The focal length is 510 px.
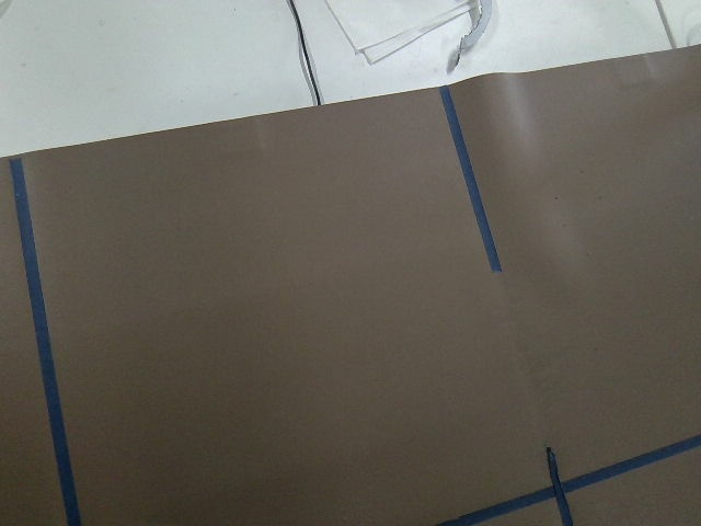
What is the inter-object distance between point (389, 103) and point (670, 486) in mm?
455

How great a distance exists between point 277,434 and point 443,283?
202mm

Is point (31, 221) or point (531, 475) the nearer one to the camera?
point (31, 221)

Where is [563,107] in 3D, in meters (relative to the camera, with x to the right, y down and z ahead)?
(0.222, -0.165, 0.532)

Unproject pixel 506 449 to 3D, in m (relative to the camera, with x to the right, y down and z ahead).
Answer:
(0.141, 0.167, 0.463)

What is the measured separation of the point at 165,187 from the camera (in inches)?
17.95

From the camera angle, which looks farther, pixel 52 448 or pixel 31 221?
pixel 31 221

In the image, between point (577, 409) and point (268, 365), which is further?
point (577, 409)

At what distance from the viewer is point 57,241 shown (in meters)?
0.435

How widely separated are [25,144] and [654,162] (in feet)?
2.197

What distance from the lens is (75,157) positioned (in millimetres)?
448

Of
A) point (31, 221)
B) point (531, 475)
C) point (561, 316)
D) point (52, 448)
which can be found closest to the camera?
point (52, 448)

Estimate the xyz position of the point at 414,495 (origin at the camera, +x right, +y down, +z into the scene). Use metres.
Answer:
(0.055, 0.200, 0.443)

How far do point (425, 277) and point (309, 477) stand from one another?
0.204 meters

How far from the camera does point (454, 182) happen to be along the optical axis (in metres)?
0.500

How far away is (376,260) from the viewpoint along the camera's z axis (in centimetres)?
47.5

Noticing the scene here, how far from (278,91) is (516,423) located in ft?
1.450

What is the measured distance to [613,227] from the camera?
1.701 feet

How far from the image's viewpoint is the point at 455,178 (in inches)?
19.71

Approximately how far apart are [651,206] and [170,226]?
1.573 ft

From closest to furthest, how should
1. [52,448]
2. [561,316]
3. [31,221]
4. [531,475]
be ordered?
[52,448] < [31,221] < [531,475] < [561,316]

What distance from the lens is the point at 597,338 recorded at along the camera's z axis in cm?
49.5

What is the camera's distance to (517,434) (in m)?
0.467
